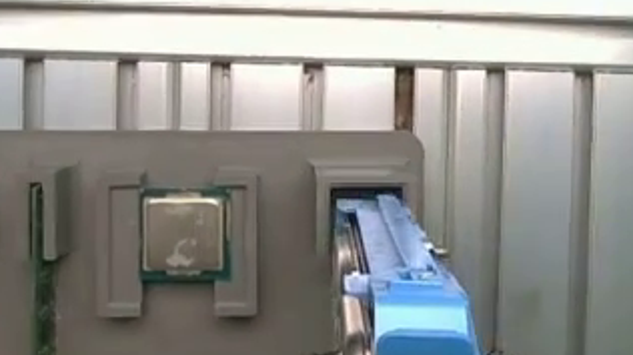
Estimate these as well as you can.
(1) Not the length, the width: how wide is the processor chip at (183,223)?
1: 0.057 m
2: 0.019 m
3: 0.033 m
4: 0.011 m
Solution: 3
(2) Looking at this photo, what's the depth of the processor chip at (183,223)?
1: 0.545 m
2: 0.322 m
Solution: 2
